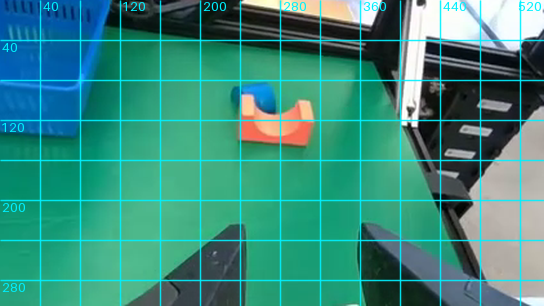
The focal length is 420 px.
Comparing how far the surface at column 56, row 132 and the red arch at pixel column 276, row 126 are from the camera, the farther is the red arch at pixel column 276, row 126.
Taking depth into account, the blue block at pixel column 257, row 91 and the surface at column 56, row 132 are 6.6 in apart.
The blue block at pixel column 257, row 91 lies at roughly 14.8 in from the camera.
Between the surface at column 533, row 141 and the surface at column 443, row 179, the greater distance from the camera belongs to the surface at column 533, row 141.
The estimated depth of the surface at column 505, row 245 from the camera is 60.6 in.
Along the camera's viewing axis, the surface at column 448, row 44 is 22.0 in out.
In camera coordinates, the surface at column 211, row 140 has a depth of 14.0 in.
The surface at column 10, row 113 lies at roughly 11.4 in from the camera.
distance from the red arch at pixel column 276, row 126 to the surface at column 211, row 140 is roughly 2.2 in
